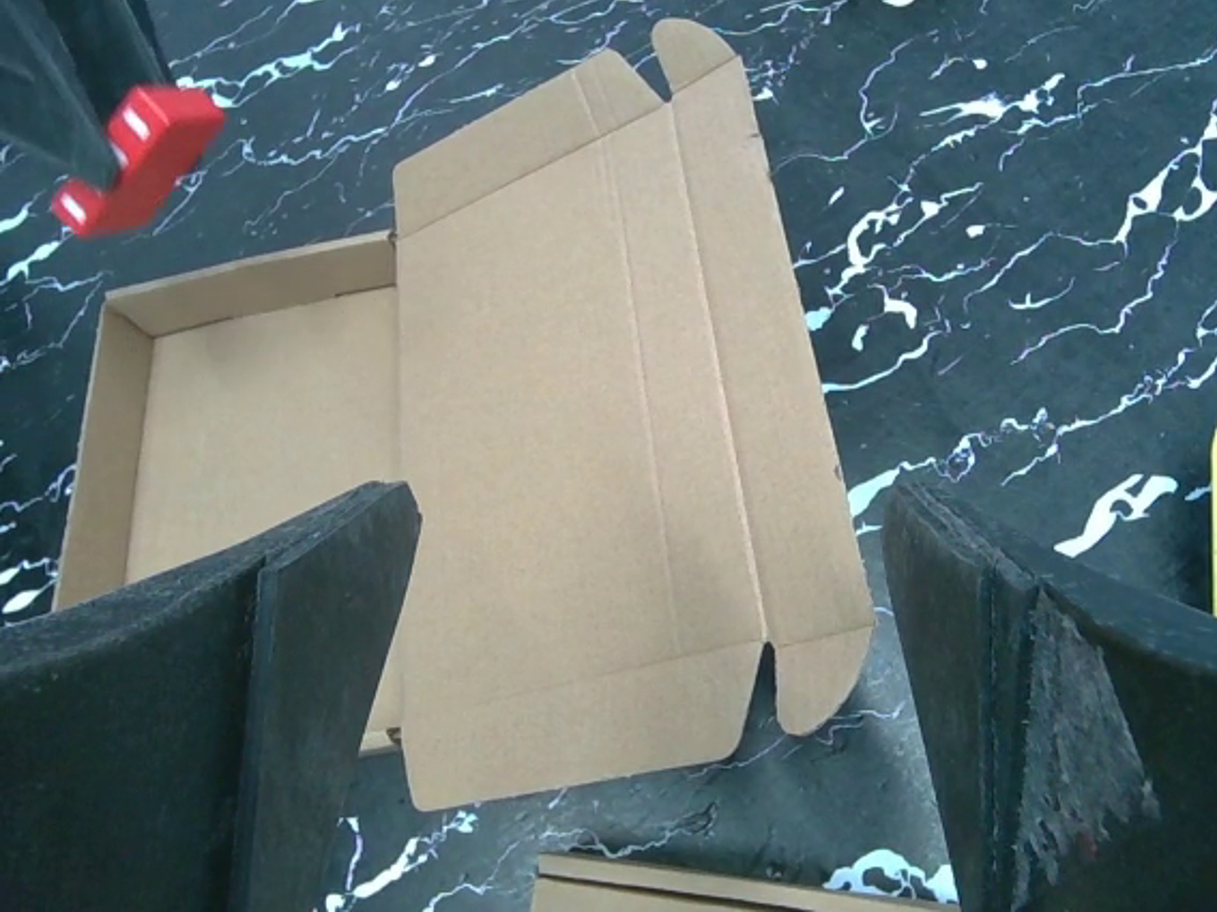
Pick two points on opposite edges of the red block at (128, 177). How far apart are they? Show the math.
Physical size: about 6.1 cm
Edge pixels: (88, 237), (189, 88)
Size in pixels = sqrt((189 - 88)^2 + (237 - 88)^2) = 180 px
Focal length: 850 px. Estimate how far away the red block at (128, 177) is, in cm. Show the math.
Depth = focal length * physical size / size in pixels = 850 * 6.1 / 180 = 28.8 cm
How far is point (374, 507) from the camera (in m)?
0.134
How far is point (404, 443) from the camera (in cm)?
30.6
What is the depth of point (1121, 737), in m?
0.074
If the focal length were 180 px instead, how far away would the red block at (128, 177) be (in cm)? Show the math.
Depth = focal length * physical size / size in pixels = 180 * 6.1 / 180 = 6.1 cm
